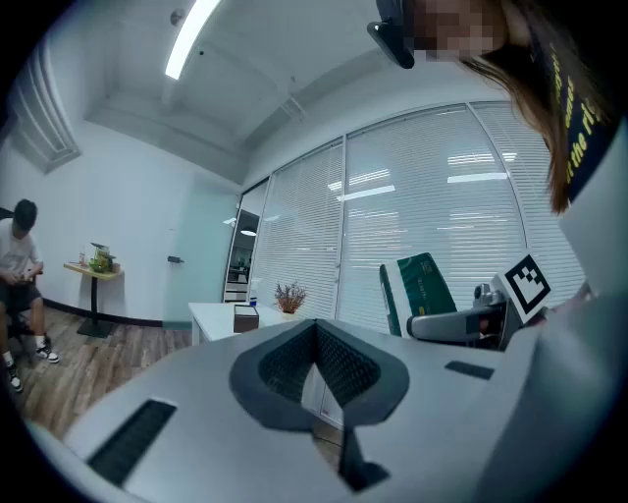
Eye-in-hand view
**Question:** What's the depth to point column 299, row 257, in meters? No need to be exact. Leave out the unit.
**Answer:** 1.3

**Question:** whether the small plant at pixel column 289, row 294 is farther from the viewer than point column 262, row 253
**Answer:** No

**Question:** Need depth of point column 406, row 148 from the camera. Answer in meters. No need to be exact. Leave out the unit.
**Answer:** 0.8

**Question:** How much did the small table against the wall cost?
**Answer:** The photo doesn't show what the table cost, so I can't tell.

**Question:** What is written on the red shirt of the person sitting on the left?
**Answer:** The shirt is white, not red, and no writing is readable on it.

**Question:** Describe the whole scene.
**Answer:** This is a wide fisheye view of an office-like room with white walls, a wood-look floor and large windows covered by blinds. A gripper fills the foreground, with a white table holding a dried-looking plant behind it. One person sits at the far left, and another with long hair leans in at the upper right.

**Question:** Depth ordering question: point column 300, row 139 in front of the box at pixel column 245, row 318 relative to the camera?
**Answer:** No

